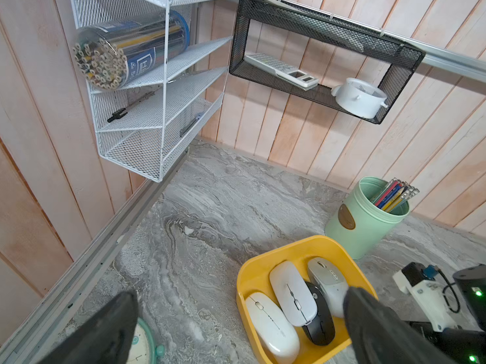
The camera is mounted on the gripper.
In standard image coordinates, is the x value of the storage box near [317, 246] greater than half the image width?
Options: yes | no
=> yes
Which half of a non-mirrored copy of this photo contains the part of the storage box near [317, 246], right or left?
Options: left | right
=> right
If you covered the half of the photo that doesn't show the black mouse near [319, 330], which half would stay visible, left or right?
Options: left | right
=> right
